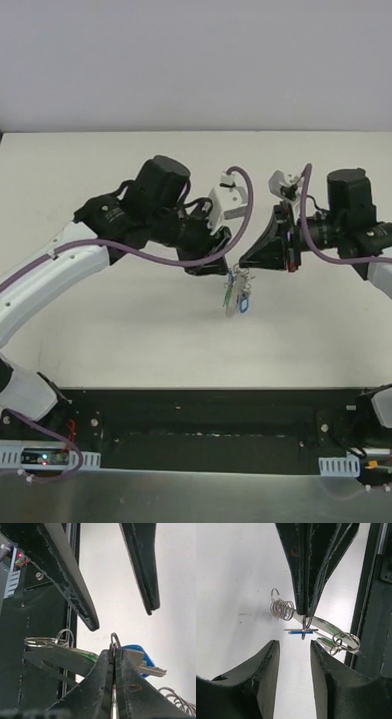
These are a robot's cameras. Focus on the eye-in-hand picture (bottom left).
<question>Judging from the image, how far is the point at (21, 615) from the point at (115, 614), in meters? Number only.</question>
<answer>0.170</answer>
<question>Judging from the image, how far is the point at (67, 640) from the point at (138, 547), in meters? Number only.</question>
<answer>0.338</answer>
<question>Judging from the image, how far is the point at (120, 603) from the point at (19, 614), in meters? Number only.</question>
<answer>0.182</answer>
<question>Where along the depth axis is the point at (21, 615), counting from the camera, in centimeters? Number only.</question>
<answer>52.8</answer>
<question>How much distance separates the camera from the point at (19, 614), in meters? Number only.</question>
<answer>0.533</answer>
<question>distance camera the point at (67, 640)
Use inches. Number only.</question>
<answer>18.1</answer>
